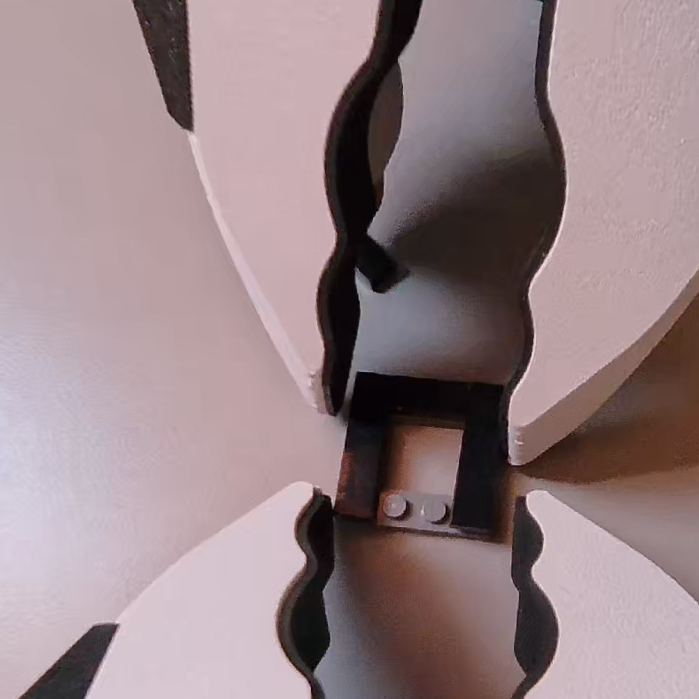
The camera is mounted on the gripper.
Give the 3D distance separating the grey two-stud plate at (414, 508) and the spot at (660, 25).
3in.
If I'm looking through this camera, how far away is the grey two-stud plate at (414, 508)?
6in.
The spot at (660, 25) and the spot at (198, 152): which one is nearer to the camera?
The spot at (660, 25).
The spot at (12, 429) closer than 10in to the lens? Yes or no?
Yes.
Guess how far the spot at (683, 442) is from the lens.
6in.
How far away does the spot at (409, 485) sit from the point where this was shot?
6in.
